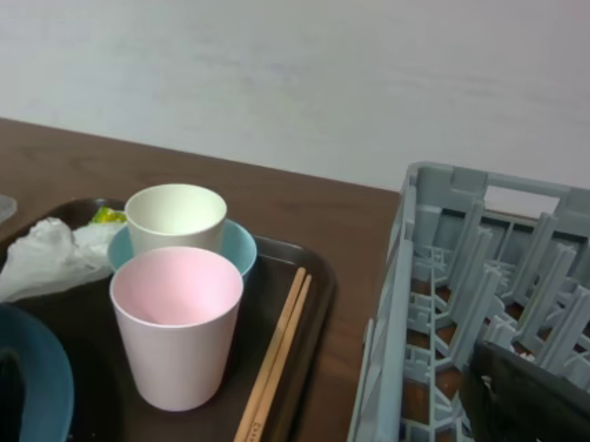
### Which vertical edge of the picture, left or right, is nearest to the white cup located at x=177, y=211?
left

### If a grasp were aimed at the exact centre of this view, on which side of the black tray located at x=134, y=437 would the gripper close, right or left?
right

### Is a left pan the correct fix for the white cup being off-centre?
yes

